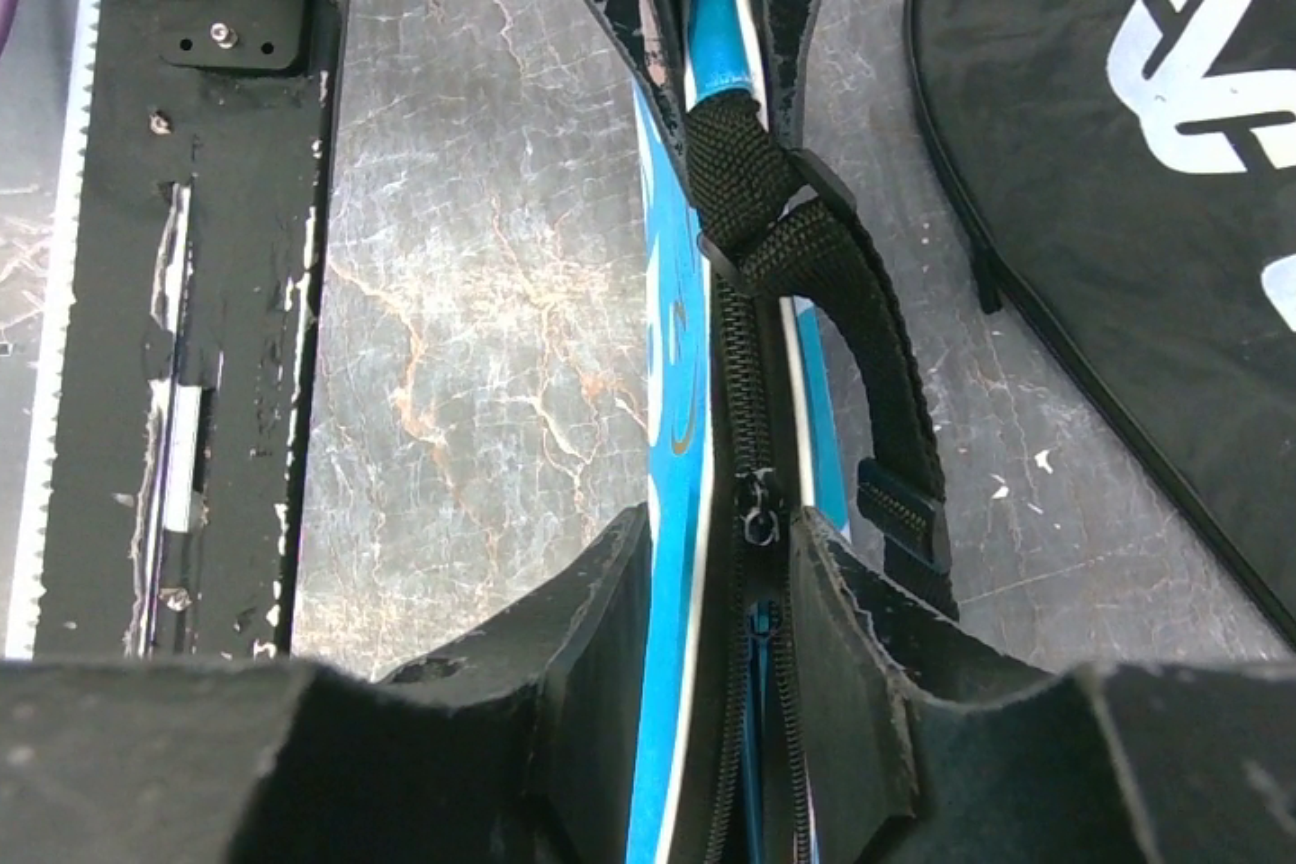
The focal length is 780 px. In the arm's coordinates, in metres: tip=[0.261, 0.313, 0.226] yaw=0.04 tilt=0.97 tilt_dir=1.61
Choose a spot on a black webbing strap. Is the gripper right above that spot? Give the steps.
Black webbing strap: at (798, 252)
Going straight down, the gripper lands at: (720, 522)
Gap right in the image: about 0.013 m
Gap up in the image: about 0.044 m
Image right, in the arm's axes = (cos(yaw), sin(yaw)) = (cos(0.04), sin(0.04)) = (0.999, 0.040)
Image up, in the arm's axes = (-sin(yaw), cos(yaw)) = (-0.040, 0.999)
Move = gap right * image right + gap up * image up = 0.013 * (0.999, 0.040) + 0.044 * (-0.040, 0.999) = (0.011, 0.044) m
Target = tip + move = (0.261, 0.313) + (0.011, 0.044) = (0.272, 0.357) m
Distance to move = sqrt(0.011^2 + 0.044^2) = 0.045 m
Lined up (within 0.02 m)? 0.045 >= 0.02, so no
